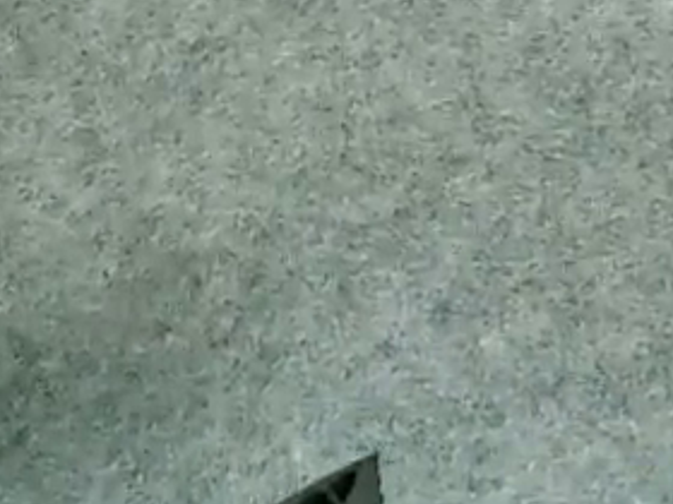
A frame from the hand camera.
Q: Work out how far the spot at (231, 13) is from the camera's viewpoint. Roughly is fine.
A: Approximately 32 centimeters.
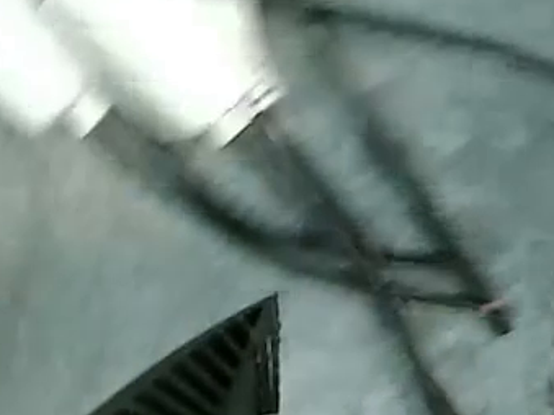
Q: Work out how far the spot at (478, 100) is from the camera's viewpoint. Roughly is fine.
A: Approximately 20 centimeters.
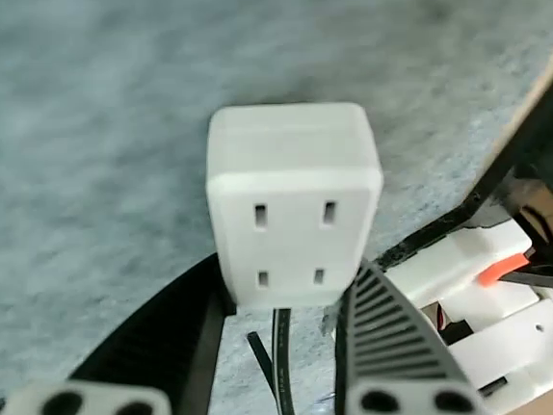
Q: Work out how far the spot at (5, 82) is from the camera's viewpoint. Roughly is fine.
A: Approximately 6 centimeters.
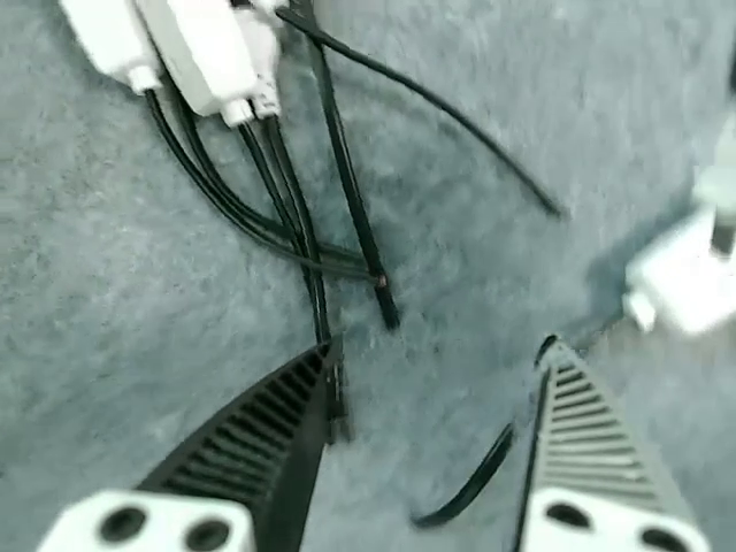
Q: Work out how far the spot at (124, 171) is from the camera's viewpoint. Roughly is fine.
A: Approximately 21 centimeters.
